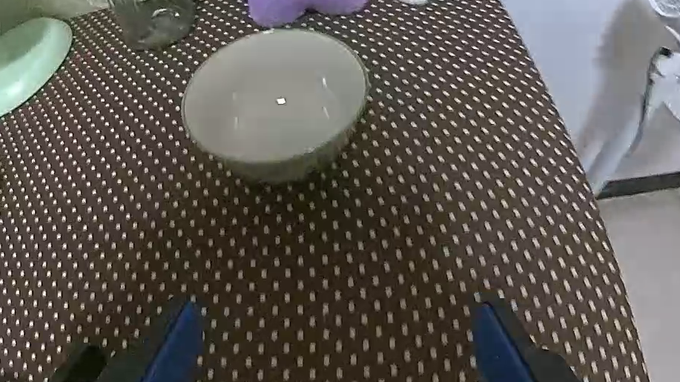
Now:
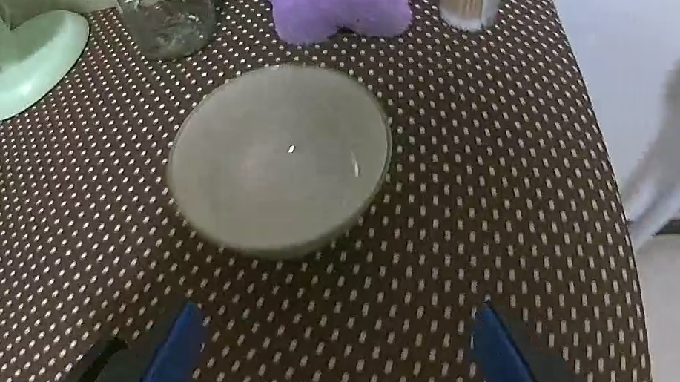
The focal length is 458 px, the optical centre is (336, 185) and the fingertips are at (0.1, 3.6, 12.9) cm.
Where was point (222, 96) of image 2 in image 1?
[217, 59]
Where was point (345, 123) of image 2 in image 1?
[328, 70]
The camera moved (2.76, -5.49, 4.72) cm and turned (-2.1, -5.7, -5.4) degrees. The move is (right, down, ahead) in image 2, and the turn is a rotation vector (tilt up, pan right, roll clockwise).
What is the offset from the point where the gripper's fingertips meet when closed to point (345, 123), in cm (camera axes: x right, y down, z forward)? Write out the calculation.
Same point in image 1: (328, 70)
Lens distortion: small
Without the rotation = (328, 70) rotated by (2.1, 5.7, 5.4) degrees = (386, 53)
Disparity in y = 53 − 123 = -70 px
Pixels from centre = 53 − 185 = -132 px
Depth = (focal length × move down − pixels from centre × move ahead) ÷ disparity = (458 × (-5.49) − (-132) × 4.72) ÷ (-70) = (-2514.42 − (-623.04)) ÷ (-70) = -1891.38 ÷ (-70) = 27.0 cm
Right of the camera = (x − centre x) × depth ÷ focal length = (345 − 336) × 27.0 ÷ 458 = 0.5 cm
Down from the camera = (y − centre y) × depth ÷ focal length = (123 − 185) × 27.0 ÷ 458 = -3.7 cm
Offset = (right, down, depth) − fingertips = (0.5, -3.7, 27.0) − (0.1, 3.6, 12.9) = (0.4, -7.3, 14.1) cm
Would the fingertips close on that exact spot? no
